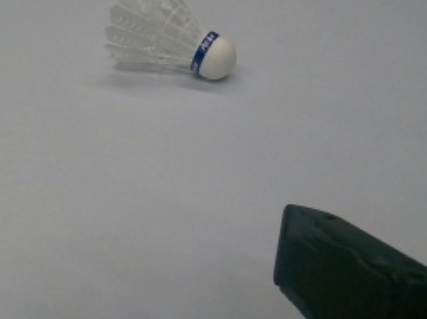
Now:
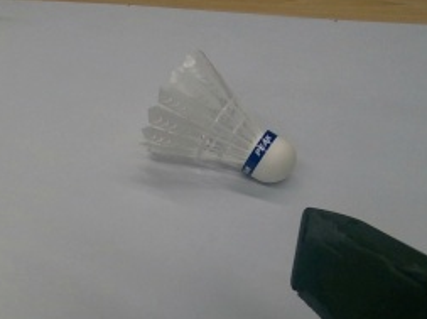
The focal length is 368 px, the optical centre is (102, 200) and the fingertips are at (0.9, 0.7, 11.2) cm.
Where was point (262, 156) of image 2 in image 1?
[206, 52]
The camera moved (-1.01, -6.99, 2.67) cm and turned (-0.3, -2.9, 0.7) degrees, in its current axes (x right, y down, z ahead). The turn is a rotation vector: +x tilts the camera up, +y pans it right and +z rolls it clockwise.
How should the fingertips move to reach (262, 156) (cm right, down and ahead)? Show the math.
In image 1: (206, 52)
Lens distortion: small
With the camera's turn undone = (206, 52) rotated by (0.3, 2.9, -0.7) degrees = (225, 46)
Parallax in y = 46 - 156 = -110 px
Pixels from centre = 46 - 200 = -154 px
Depth = (focal length * move down - pixels from centre * move ahead) / parallax = (368 * (-6.99) - (-154) * 2.67) / (-110) = (-2572.32 - (-411.18)) / (-110) = -2161.14 / (-110) = 19.6 cm
Right of the camera = (x - centre x) * depth / focal length = (262 - 102) * 19.6 / 368 = 8.5 cm
Down from the camera = (y - centre y) * depth / focal length = (156 - 200) * 19.6 / 368 = -2.3 cm
Offset = (right, down, depth) - fingertips = (8.5, -2.3, 19.6) - (0.9, 0.7, 11.2) = (7.6, -3.0, 8.4) cm
Is that point where the fingertips would close? no
